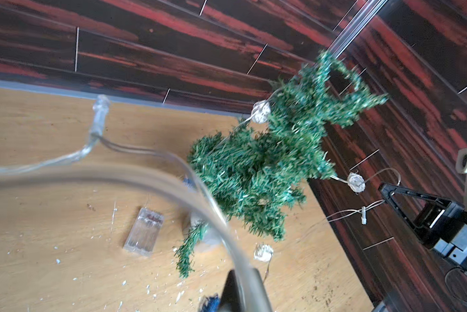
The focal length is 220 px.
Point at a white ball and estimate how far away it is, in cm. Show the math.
Location: (259, 112)
Edge pixels: (257, 123), (264, 100)
Apparent size = sqrt((264 - 257)^2 + (123 - 100)^2) = 24 px
Actual size: about 3.3 cm
Depth = focal length * actual size / apparent size = 220 * 3.3 / 24 = 30.2 cm
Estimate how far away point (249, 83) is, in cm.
78.8
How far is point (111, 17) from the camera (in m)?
0.459
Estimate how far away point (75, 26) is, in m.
0.447
